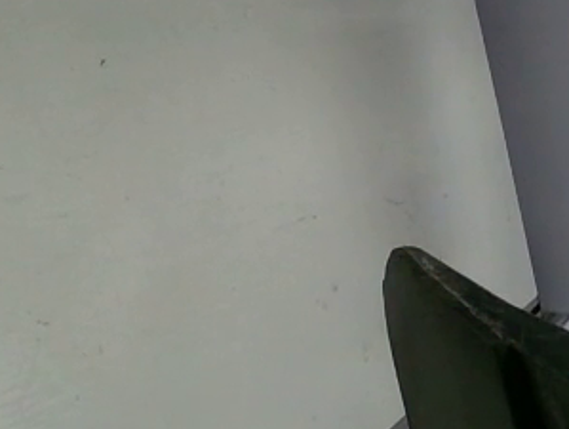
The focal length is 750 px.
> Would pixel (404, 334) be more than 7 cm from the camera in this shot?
Yes
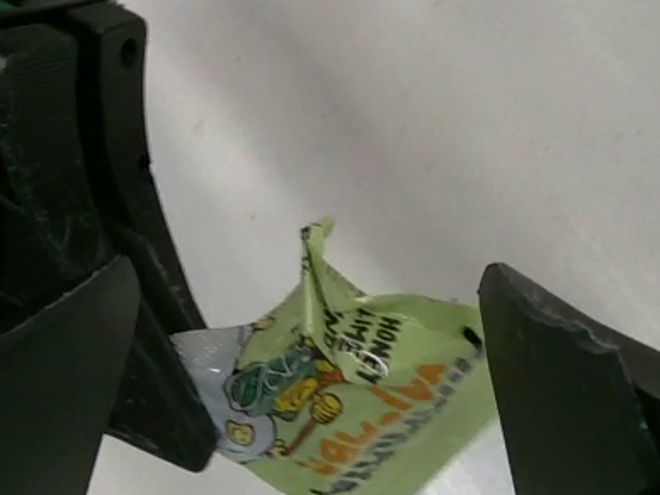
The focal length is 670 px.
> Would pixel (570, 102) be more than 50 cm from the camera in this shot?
No
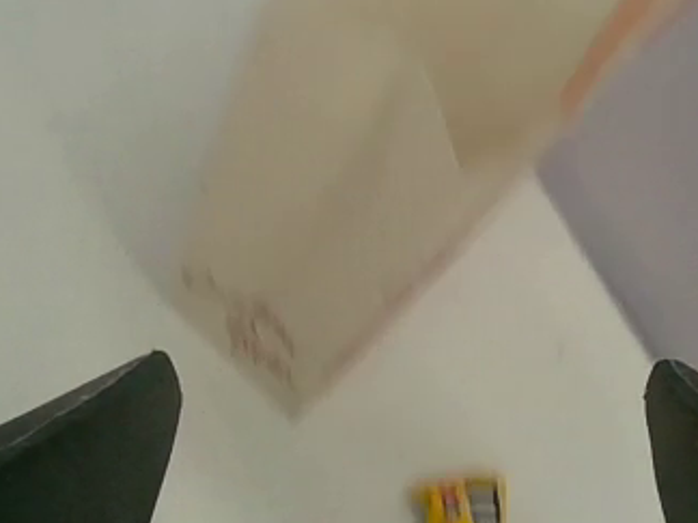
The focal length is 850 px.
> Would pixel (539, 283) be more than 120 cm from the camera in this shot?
No
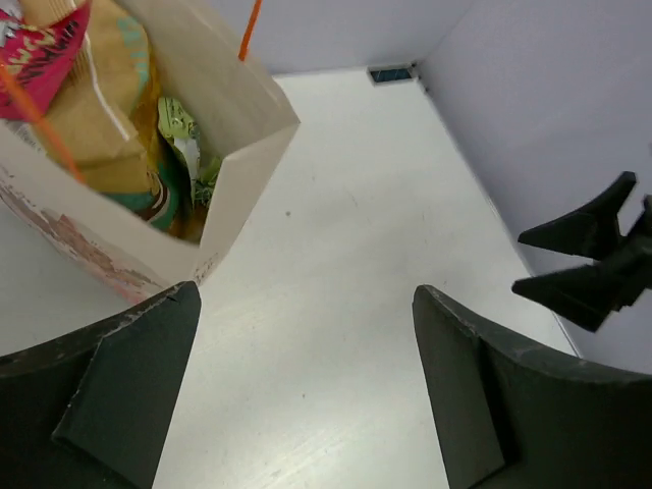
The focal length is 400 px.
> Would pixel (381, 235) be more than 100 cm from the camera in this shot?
No
